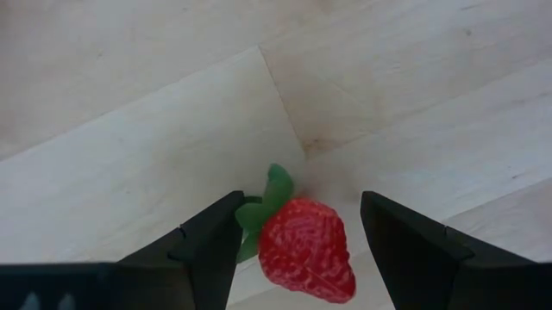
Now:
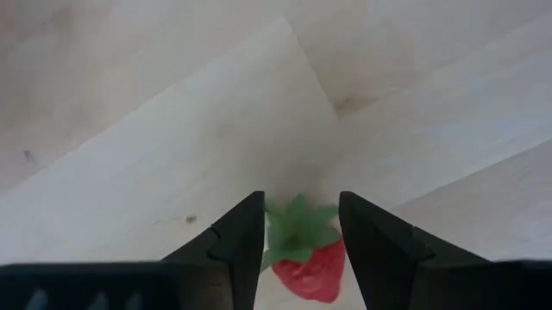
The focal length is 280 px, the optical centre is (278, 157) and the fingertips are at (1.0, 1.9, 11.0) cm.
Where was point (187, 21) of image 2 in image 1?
[147, 37]
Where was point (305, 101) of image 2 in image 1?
[272, 136]
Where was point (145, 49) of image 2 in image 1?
[93, 62]
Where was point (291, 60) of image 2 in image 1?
[260, 92]
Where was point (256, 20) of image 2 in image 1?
[226, 46]
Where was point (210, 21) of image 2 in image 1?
[175, 40]
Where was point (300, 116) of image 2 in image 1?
[265, 152]
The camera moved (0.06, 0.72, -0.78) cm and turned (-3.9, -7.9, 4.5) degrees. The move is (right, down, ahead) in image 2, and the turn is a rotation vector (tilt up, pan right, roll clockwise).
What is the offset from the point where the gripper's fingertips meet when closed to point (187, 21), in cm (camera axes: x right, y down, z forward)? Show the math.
Same point in image 1: (147, 37)
Lens distortion: small
Without the rotation = (147, 37) rotated by (3.9, 7.9, -4.5) degrees = (179, 30)
Parallax in y = 30 - 21 = 9 px, too small to triangulate
Depth by eye: about 10.9 cm
Right of the camera = (x - centre x) * depth / focal length = (187 - 278) * 10.9 / 280 = -3.5 cm
Down from the camera = (y - centre y) * depth / focal length = (21 - 157) * 10.9 / 280 = -5.3 cm
Offset = (right, down, depth) - fingertips = (-3.5, -5.3, 10.9) - (1.0, 1.9, 11.0) = (-4.5, -7.2, -0.1) cm
Is that point where the fingertips would close? no
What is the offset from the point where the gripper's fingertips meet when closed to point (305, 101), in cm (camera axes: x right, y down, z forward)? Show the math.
Same point in image 1: (272, 136)
Lens distortion: small
Without the rotation = (272, 136) rotated by (3.9, 7.9, -4.5) degrees = (308, 116)
Parallax in y = 116 - 101 = 15 px
Pixels from centre = 116 - 157 = -41 px
Depth = (focal length * move down - pixels from centre * move ahead) / parallax = (280 * 0.72 - (-41) * (-0.78)) / 15 = (201.6 - 31.98) / 15 = 169.62 / 15 = 11.3 cm
Right of the camera = (x - centre x) * depth / focal length = (305 - 278) * 11.3 / 280 = 1.1 cm
Down from the camera = (y - centre y) * depth / focal length = (101 - 157) * 11.3 / 280 = -2.3 cm
Offset = (right, down, depth) - fingertips = (1.1, -2.3, 11.3) - (1.0, 1.9, 11.0) = (0.1, -4.2, 0.3) cm
Is that point where the fingertips would close? no
